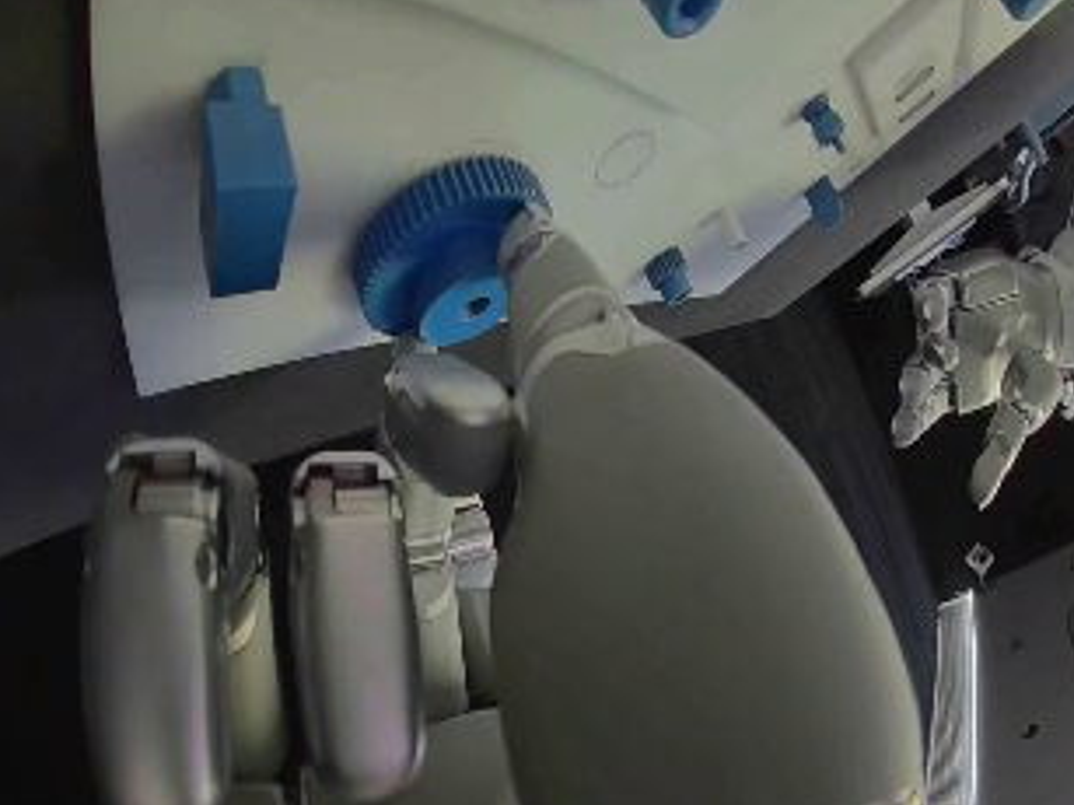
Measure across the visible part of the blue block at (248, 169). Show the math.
Physical size ≈ 3.2 cm
Endpoints: (248, 64), (248, 292)
Apparent size = 292 − 64 = 228 px
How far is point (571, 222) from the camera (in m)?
0.17
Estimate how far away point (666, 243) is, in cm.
22.7
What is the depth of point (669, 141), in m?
0.15
